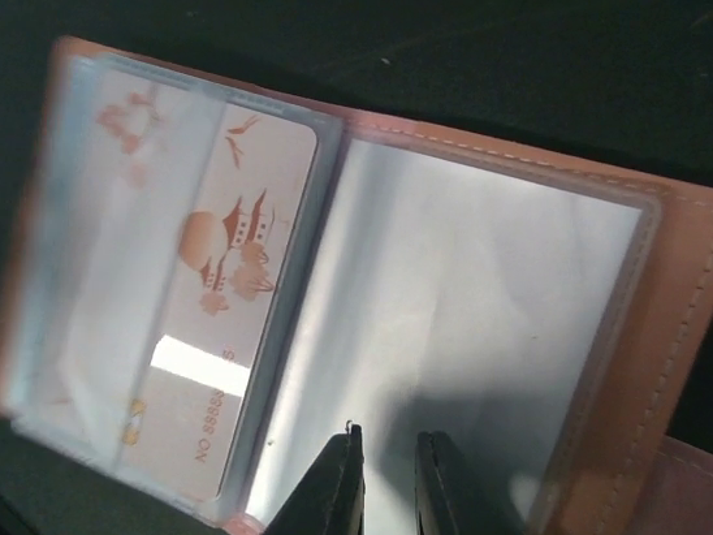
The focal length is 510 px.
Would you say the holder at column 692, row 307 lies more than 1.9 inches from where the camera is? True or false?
True.
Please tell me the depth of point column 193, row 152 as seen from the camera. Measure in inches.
4.5
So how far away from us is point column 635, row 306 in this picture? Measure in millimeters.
84
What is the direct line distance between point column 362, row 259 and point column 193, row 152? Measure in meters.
0.044
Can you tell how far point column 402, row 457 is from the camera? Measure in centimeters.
9.6
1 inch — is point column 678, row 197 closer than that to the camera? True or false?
False.
